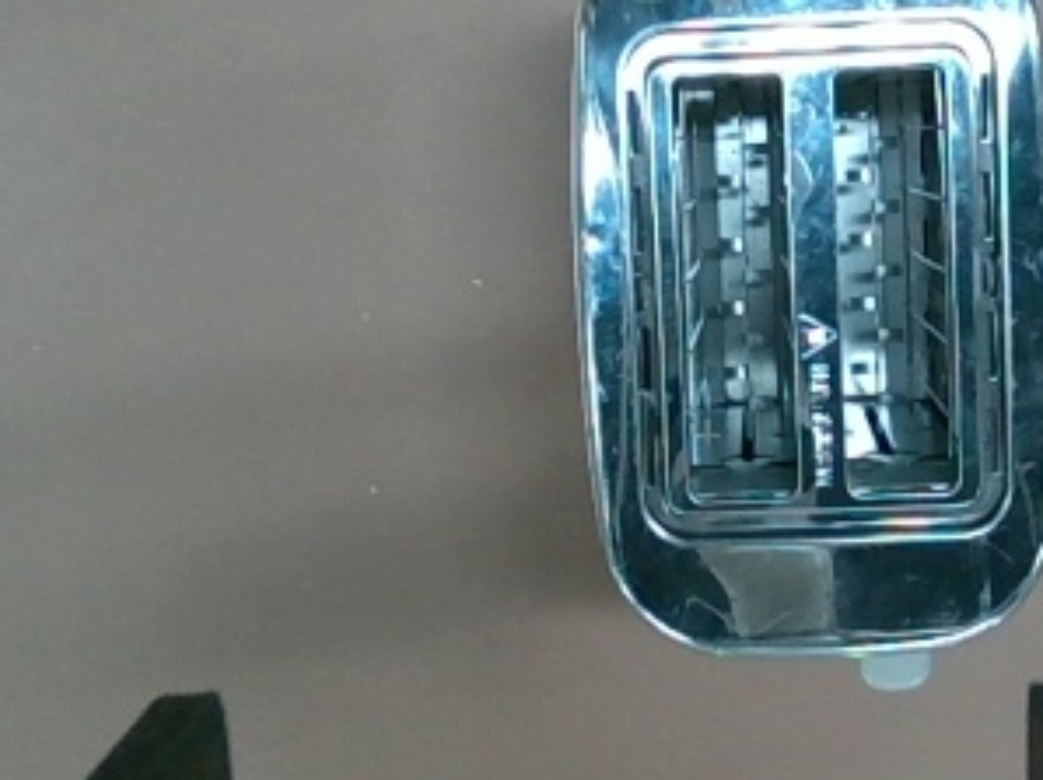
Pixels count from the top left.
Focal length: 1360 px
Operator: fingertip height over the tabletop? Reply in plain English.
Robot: The tool tip's height over the tabletop is 453 millimeters.
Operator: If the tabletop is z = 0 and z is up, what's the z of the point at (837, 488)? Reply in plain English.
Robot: Measured up from the tabletop, the point at (837, 488) is at 172 millimeters.
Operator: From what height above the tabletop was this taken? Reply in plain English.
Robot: The lens's height over the tabletop is 613 millimeters.
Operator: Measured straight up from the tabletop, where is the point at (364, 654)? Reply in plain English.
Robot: Relative to the tabletop, the height of the point at (364, 654) is 0 millimeters.
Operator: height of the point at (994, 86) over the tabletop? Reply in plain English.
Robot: The point at (994, 86) is 177 millimeters above the tabletop.
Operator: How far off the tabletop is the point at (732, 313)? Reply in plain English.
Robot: The point at (732, 313) is 134 millimeters above the tabletop.
